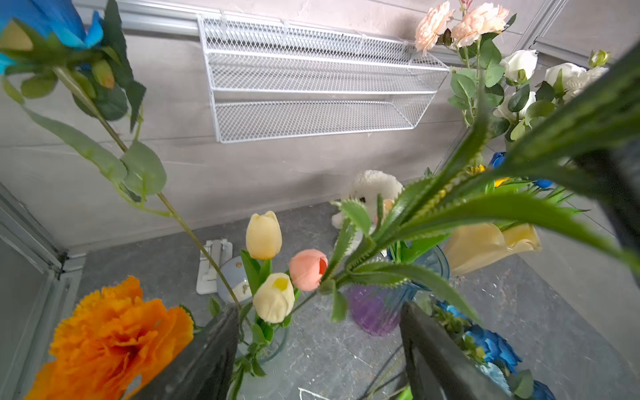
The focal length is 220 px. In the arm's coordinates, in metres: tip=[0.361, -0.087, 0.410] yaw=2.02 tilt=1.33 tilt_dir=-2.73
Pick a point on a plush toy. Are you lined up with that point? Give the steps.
Plush toy: pixel (372, 182)
Where the gripper would land, going straight down: below the picture
Error right in the picture ≈ 0.142 m
Error up in the picture ≈ 0.332 m
Picture right, in the arm's axes = (cos(yaw), sin(yaw)) = (cos(2.02), sin(2.02)) = (-0.434, 0.901)
Picture up, in the arm's axes = (-sin(yaw), cos(yaw)) = (-0.901, -0.434)
Move = error right · picture right + error up · picture up = 0.142 · (-0.434, 0.901) + 0.332 · (-0.901, -0.434) = (-0.361, -0.016) m
New position = tip + move = (0.361, -0.087) + (-0.361, -0.016) = (0.000, -0.103) m
Distance to move = √((-0.361)² + (-0.016)²) = 0.361 m
Lined up (within 0.02 m)? 0.361 ≥ 0.02, so no
